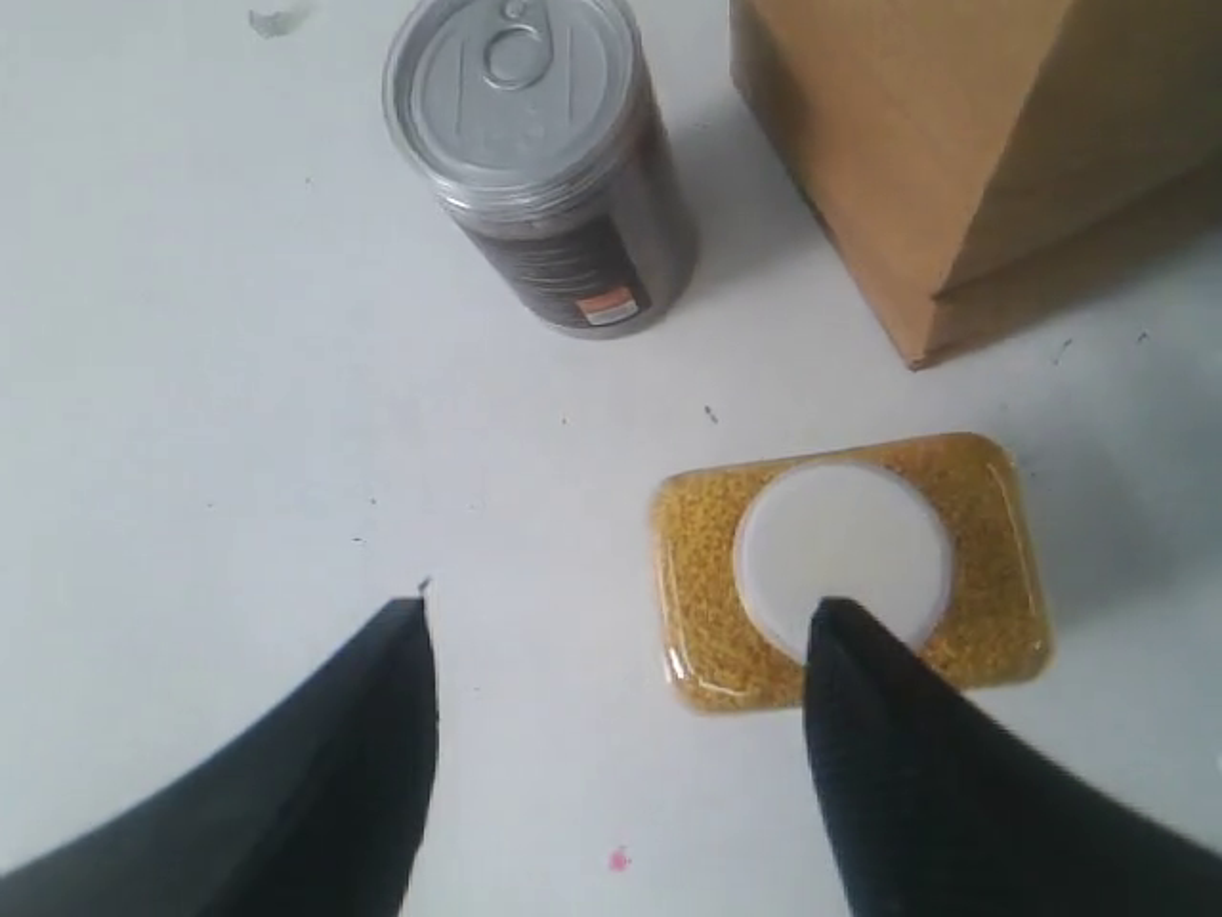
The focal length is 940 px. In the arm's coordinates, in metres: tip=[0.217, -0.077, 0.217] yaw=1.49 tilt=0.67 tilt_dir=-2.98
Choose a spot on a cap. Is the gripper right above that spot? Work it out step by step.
Cap: at (837, 530)
Where the gripper would land: (687, 677)
Gap right in the image: about 0.031 m
Gap up in the image: about 0.026 m
Image right, in the arm's axes = (cos(yaw), sin(yaw)) = (cos(1.49), sin(1.49)) = (0.081, 0.997)
Image up, in the arm's axes = (-sin(yaw), cos(yaw)) = (-0.997, 0.081)
Move = gap right * image right + gap up * image up = 0.031 * (0.081, 0.997) + 0.026 * (-0.997, 0.081) = (-0.023, 0.033) m
Goal = tip + move = (0.217, -0.077) + (-0.023, 0.033) = (0.194, -0.044) m
Length of the move = sqrt((-0.023)^2 + 0.033^2) = 0.040 m
Lined up (within 0.02 m)? 0.040 >= 0.02, so no
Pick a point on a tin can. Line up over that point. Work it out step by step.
Tin can: at (520, 104)
Where the gripper would land: (687, 677)
Gap right in the image: about -0.044 m
Gap up in the image: about 0.152 m
Image right, in the arm's axes = (cos(yaw), sin(yaw)) = (cos(1.49), sin(1.49)) = (0.081, 0.997)
Image up, in the arm's axes = (-sin(yaw), cos(yaw)) = (-0.997, 0.081)
Move = gap right * image right + gap up * image up = -0.044 * (0.081, 0.997) + 0.152 * (-0.997, 0.081) = (-0.155, -0.032) m
Goal = tip + move = (0.217, -0.077) + (-0.155, -0.032) = (0.062, -0.109) m
Length of the move = sqrt((-0.155)^2 + (-0.032)^2) = 0.158 m
Lined up to begin with (within 0.02 m)? 0.158 >= 0.02, so no
